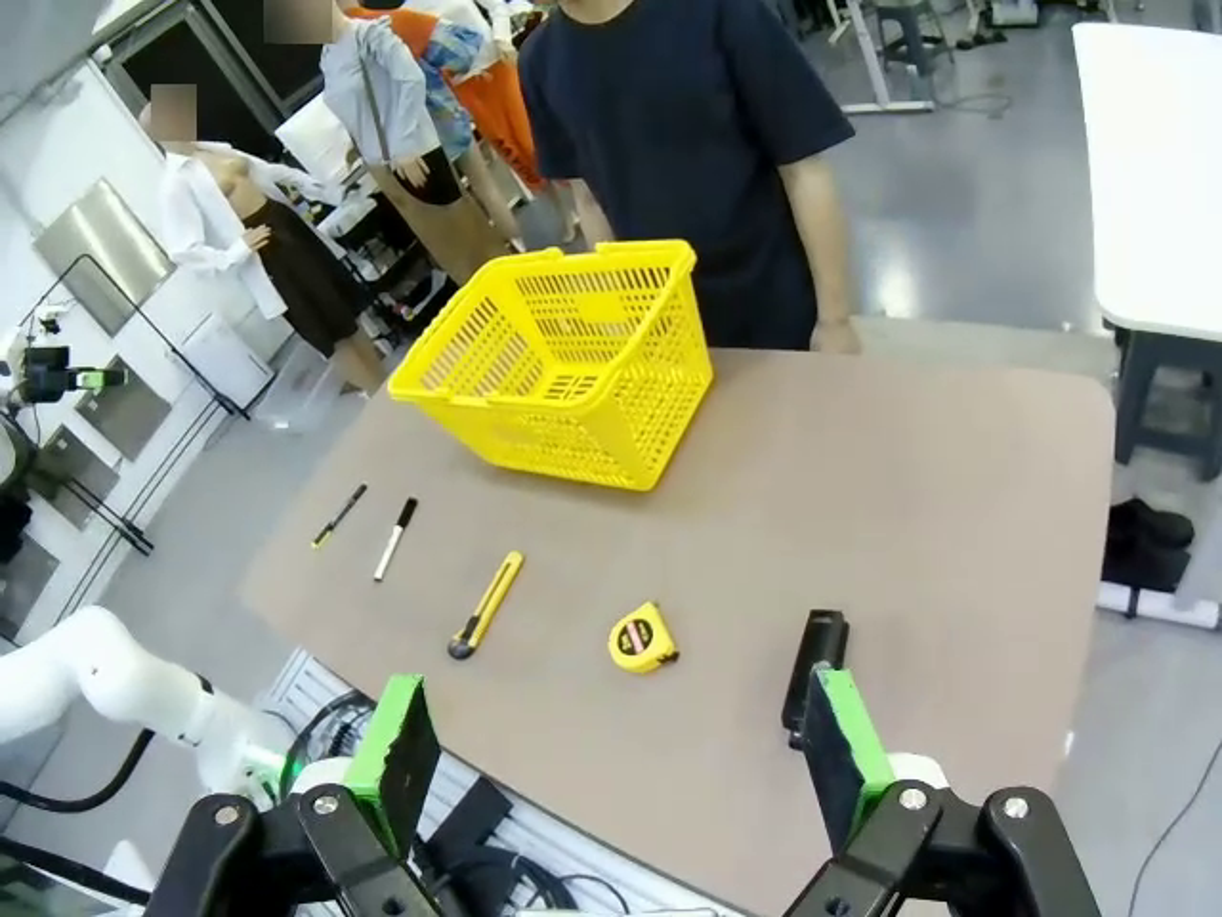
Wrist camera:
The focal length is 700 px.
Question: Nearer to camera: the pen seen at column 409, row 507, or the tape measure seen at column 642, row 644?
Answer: The tape measure.

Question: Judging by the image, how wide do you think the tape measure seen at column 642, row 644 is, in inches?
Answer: 2.4 in.

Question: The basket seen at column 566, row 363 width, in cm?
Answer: 39.1 cm.

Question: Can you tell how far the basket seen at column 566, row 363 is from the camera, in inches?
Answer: 39.3 in.

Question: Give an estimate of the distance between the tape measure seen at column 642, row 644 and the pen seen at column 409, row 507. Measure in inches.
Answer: 19.0 in.

